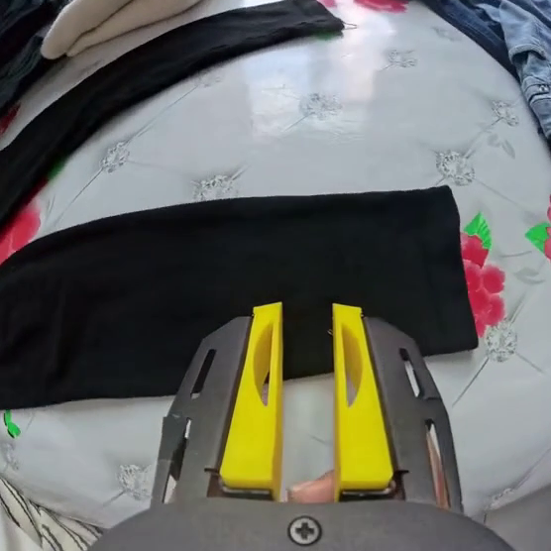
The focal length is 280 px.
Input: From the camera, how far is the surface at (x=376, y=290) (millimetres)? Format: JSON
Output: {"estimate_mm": 187}
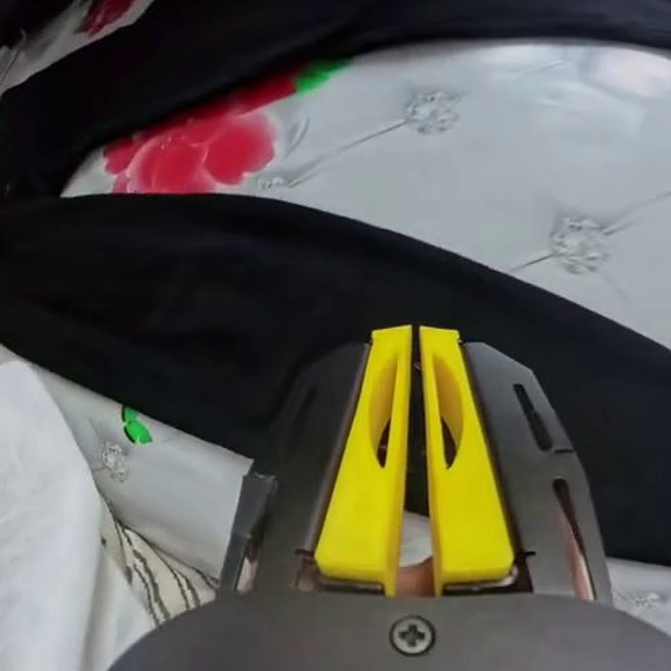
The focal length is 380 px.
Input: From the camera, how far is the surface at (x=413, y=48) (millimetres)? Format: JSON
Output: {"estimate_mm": 220}
